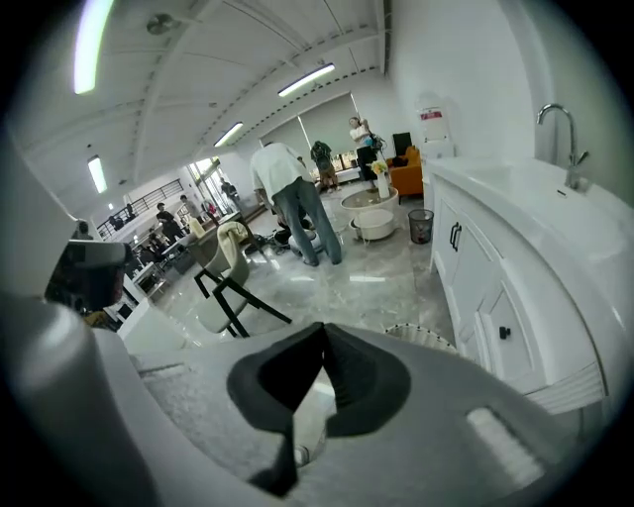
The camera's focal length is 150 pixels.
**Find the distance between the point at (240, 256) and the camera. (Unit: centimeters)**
84 cm.

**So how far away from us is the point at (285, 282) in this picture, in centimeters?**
158 cm.

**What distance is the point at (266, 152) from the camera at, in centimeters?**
105 cm.

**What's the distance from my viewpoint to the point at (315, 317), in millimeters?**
1102 mm.

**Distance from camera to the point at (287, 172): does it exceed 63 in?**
No.

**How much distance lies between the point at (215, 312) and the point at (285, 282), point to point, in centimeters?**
83 cm.

